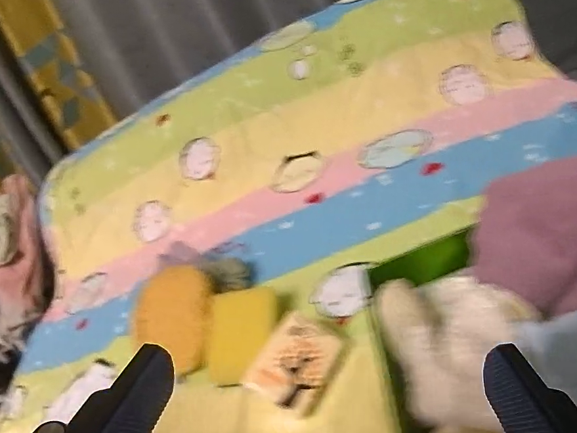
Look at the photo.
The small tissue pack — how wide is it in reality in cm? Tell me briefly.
6 cm, roughly.

